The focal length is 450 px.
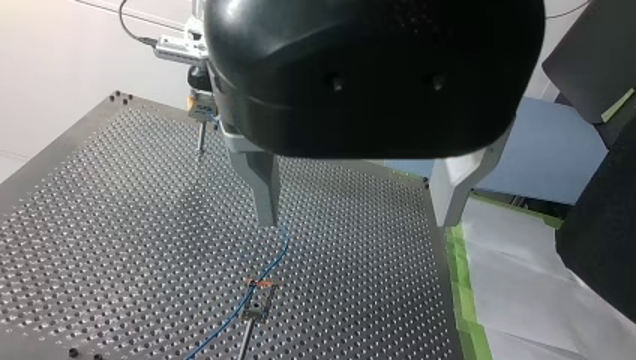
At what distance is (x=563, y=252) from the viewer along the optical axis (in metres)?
1.060

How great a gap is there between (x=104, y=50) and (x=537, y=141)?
4.576 ft

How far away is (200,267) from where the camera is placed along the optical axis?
71.8 centimetres

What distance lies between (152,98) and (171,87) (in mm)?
88

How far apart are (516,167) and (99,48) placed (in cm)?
135.7

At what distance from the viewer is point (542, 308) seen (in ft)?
2.846

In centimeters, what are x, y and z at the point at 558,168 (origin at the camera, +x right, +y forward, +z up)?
(62.7, 121.7, 6.8)

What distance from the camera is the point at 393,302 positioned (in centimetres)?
76.9

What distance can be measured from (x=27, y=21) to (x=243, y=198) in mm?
1163

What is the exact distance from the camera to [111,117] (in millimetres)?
992

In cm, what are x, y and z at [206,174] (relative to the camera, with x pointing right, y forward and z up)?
(-23.5, 91.6, 3.9)

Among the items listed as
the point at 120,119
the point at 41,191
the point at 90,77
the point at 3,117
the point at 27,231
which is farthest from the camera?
the point at 3,117

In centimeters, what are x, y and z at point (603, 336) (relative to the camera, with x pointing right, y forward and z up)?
(52.1, 84.7, -26.5)

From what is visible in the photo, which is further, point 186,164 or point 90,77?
point 90,77

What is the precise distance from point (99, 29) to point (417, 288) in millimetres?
1328

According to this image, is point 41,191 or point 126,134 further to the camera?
point 126,134

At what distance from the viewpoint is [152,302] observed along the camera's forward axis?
64.3cm

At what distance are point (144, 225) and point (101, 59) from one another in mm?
1043

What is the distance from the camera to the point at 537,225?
43.91 inches

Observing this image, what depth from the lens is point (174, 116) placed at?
42.04 inches

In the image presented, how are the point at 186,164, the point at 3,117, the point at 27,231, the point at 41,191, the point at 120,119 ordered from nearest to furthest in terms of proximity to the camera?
the point at 27,231, the point at 41,191, the point at 186,164, the point at 120,119, the point at 3,117

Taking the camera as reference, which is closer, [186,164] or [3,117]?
[186,164]

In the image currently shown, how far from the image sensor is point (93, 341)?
574 millimetres
